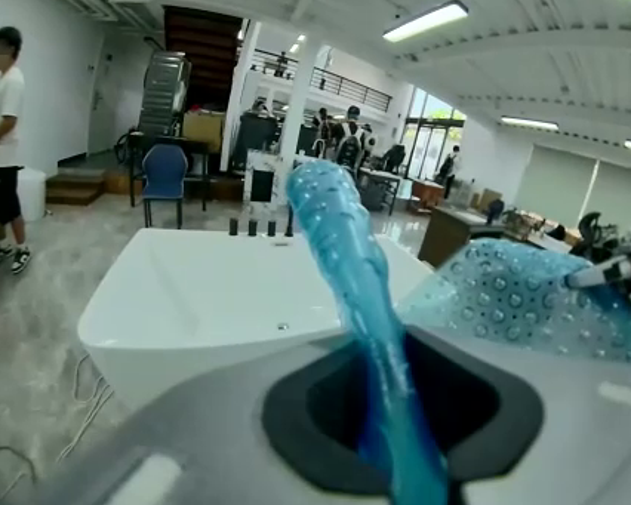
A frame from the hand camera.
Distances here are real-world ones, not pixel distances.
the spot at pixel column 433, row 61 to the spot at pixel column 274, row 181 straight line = 9.7 feet.
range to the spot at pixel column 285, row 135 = 10.4 feet.
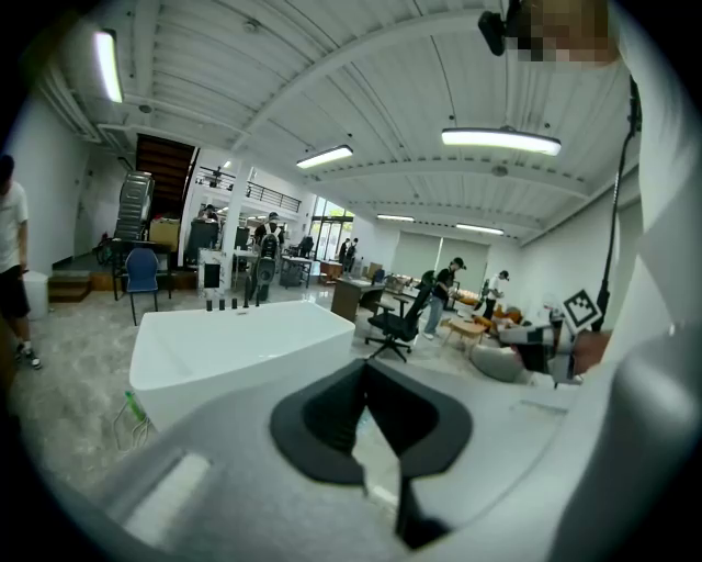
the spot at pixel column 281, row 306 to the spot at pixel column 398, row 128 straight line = 8.4 feet.
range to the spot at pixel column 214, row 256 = 7.6 feet.
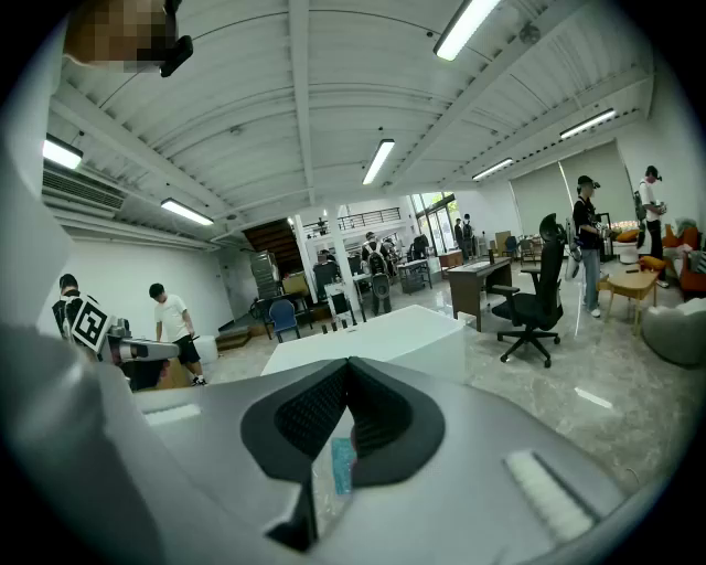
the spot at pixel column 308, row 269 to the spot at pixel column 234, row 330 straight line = 8.6 feet.
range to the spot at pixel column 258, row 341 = 11.1 feet.
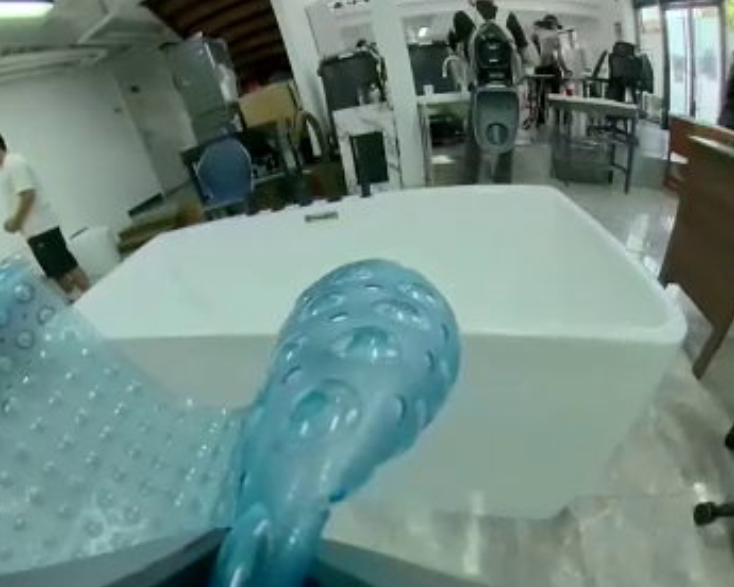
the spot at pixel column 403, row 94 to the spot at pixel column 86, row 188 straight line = 12.7 feet.
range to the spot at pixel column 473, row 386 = 1.7 feet.
